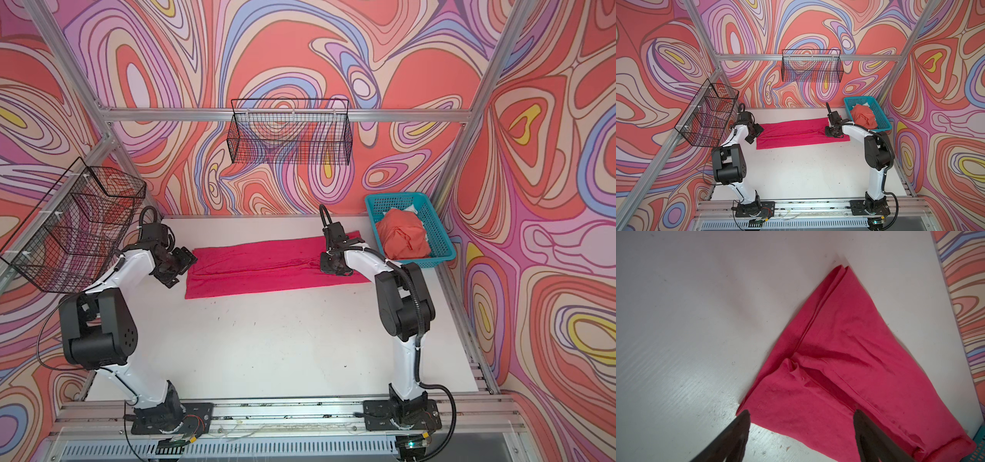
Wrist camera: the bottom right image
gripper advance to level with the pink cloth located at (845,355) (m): 0.108
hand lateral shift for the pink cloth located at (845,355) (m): 0.070 to the right
